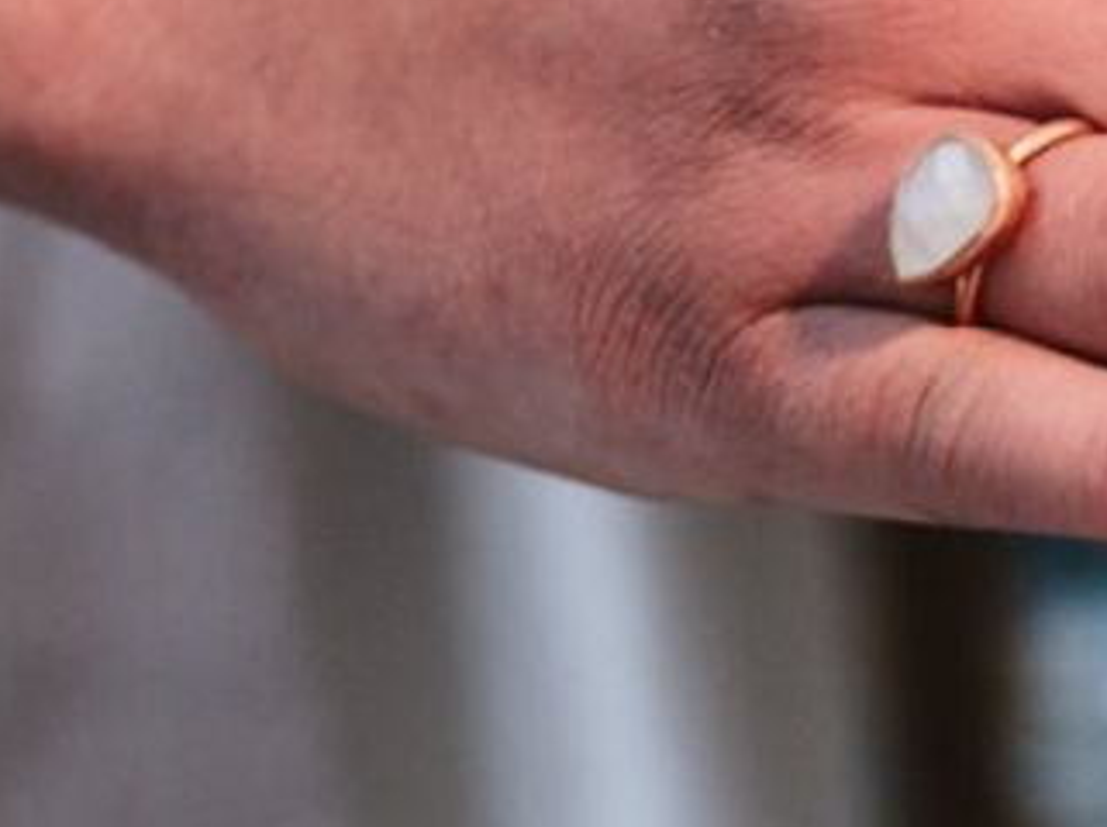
**length the moonstone ring at pixel (967, 208) please
Give it in mm. No need to be exact.**
20

**the depth at the moonstone ring at pixel (967, 208) in mm? No need to be exact.**
457

